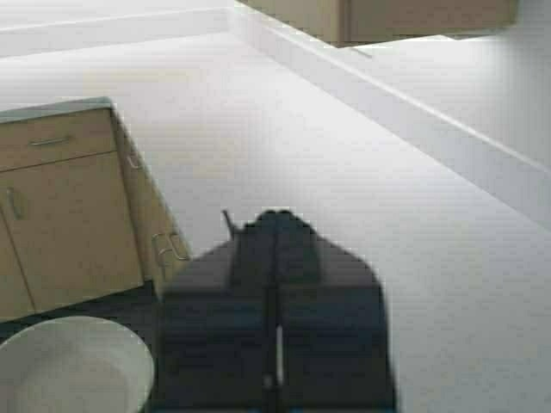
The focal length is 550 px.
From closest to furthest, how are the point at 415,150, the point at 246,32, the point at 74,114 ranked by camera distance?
the point at 415,150 → the point at 74,114 → the point at 246,32

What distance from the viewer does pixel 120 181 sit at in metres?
1.768

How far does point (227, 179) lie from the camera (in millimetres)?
1082

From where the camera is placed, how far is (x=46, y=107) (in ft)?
4.996

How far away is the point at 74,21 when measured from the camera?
197.0 centimetres

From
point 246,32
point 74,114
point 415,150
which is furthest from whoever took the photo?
point 246,32

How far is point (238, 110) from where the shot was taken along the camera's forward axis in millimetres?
1405

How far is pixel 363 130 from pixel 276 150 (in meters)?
0.226

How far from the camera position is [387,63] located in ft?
4.032

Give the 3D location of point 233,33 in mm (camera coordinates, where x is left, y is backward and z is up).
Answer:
(245, -2076, 602)

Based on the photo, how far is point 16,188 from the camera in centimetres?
165.5

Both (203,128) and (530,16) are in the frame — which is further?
(203,128)

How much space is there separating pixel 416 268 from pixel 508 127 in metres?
0.322

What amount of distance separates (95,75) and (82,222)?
475 millimetres

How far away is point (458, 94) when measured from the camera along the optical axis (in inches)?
41.35

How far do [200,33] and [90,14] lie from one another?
0.402 meters

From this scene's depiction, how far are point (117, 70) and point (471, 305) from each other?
1.385m

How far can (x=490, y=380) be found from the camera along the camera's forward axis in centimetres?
63.9

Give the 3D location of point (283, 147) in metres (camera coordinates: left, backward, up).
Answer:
(0.034, -1.208, 0.099)

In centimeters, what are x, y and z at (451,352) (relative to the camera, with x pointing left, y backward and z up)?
(-18.7, -67.8, -19.7)

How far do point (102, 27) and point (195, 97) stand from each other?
0.746 meters

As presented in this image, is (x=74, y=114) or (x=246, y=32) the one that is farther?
(x=246, y=32)

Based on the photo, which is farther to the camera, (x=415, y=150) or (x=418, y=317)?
(x=415, y=150)
